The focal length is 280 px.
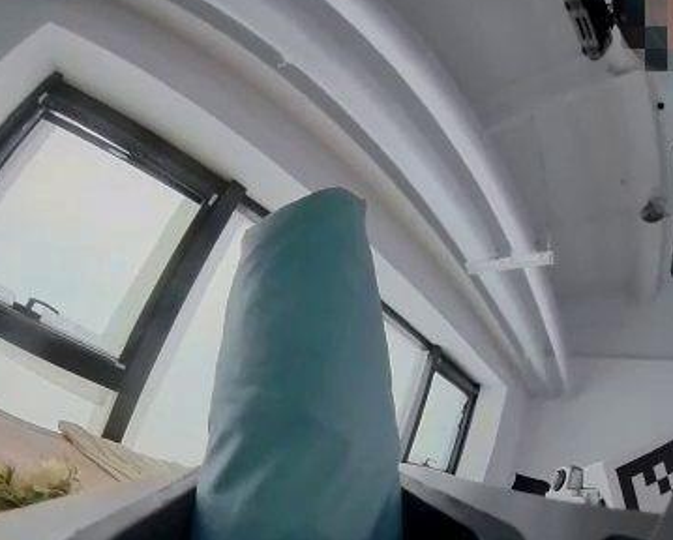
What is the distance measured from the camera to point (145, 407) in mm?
830

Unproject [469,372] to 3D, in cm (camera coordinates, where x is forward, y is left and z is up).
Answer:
(224.8, -115.9, -82.6)

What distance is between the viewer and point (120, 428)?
0.693 meters

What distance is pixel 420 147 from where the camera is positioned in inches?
41.50

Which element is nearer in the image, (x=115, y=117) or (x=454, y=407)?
(x=115, y=117)

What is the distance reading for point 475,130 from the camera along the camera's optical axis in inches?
37.95

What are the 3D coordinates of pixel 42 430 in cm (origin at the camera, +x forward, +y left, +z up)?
(37.8, 68.6, -34.6)

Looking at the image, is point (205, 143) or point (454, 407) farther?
point (454, 407)

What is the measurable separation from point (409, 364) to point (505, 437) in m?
1.444

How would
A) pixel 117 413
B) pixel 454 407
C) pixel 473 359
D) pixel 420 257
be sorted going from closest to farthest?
pixel 117 413
pixel 420 257
pixel 473 359
pixel 454 407

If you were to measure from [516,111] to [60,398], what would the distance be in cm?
194.0

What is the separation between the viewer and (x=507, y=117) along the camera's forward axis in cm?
98.3

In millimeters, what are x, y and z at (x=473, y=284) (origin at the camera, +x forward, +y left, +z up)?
(1671, -823, -64)

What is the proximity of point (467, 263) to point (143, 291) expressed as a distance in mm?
1529

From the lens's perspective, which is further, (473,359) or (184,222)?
(473,359)

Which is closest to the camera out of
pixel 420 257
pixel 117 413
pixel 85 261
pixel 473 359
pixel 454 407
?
pixel 117 413

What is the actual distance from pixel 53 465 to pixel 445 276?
180.8 centimetres

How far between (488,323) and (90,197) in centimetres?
241.7

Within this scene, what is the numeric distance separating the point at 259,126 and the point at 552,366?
288.9 cm

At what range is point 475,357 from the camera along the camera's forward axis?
1.921 meters

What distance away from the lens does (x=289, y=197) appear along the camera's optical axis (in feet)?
3.832

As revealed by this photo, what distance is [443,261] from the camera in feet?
5.290

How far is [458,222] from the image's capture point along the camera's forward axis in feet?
4.128
